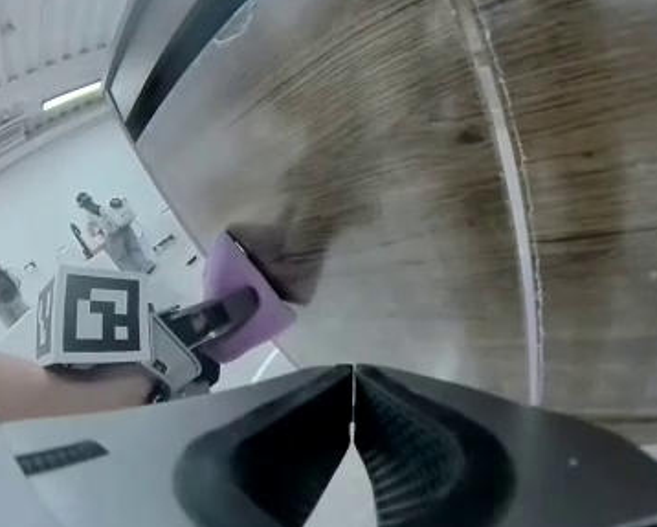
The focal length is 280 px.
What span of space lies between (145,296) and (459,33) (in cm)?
25.1

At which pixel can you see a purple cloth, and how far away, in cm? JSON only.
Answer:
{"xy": [263, 313], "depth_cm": 30.3}

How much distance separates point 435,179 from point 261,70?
136 millimetres

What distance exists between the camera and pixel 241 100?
0.18 meters

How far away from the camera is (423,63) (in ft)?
0.37

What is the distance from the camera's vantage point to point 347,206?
0.20m

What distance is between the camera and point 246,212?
0.27 meters

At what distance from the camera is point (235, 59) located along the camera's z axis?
6.37 inches

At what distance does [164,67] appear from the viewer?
7.82 inches

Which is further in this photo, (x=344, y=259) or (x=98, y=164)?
(x=98, y=164)

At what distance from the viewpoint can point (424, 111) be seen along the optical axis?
0.13 m

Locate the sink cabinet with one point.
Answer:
[643, 125]

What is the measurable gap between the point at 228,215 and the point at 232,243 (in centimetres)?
3.2

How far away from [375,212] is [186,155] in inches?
8.30

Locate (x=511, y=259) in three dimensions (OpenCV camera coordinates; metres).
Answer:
(0.117, 0.000, 0.157)

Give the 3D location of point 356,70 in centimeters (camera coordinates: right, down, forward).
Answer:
(1.4, -10.6, 13.1)

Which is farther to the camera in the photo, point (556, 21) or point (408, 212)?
point (408, 212)

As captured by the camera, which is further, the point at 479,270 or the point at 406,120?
the point at 479,270

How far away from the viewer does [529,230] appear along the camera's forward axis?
139 millimetres
